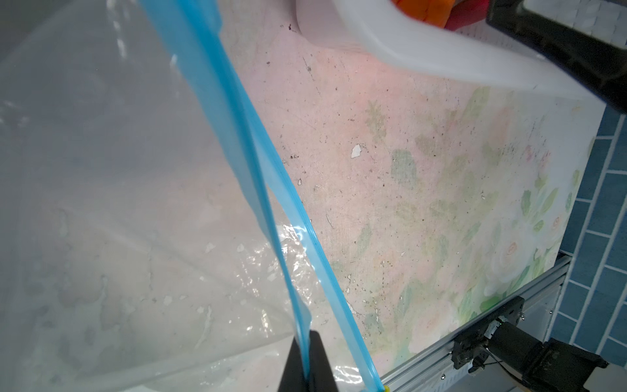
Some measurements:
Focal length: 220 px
Pixel 283,166 has a depth from the camera of 176 millimetres.
The distance from the camera to pixel 181,136 is 143 millimetres.
As far as I can tell, pixel 416,145 is 227 millimetres from the camera.
In this image, the depth of pixel 533,68 is roughly 96 millimetres.
Pixel 351,122 sits 190 millimetres from the camera.
From the camera's viewpoint, the farther of pixel 513,197 and pixel 325,258 is pixel 513,197.
